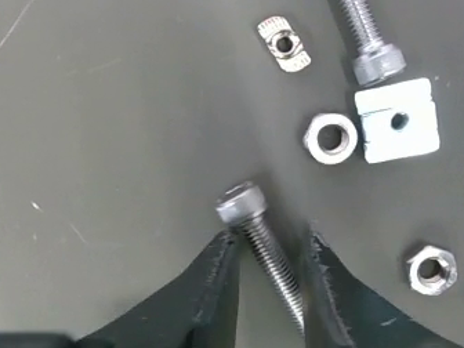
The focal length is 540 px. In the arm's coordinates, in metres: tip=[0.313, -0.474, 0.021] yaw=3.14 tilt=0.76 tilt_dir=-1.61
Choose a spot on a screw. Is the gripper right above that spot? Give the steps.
Screw: pixel (379, 62)
Going straight down, the gripper lands at: (268, 242)
Offset right in the picture ≈ 0.029 m
Offset up in the picture ≈ 0.049 m
Picture right, in the arm's axes = (cos(yaw), sin(yaw)) = (cos(3.14), sin(3.14)) = (-1.000, 0.002)
Picture up, in the arm's axes = (-sin(yaw), cos(yaw)) = (-0.002, -1.000)
Move = offset right × picture right + offset up × picture up = 0.029 × (-1.000, 0.002) + 0.049 × (-0.002, -1.000) = (-0.029, -0.049) m
Goal = tip + move = (0.313, -0.474) + (-0.029, -0.049) = (0.284, -0.523) m
Distance to move = √((-0.029)² + (-0.049)²) = 0.057 m
Lined up (within 0.02 m)? 0.057 ≥ 0.02, so no
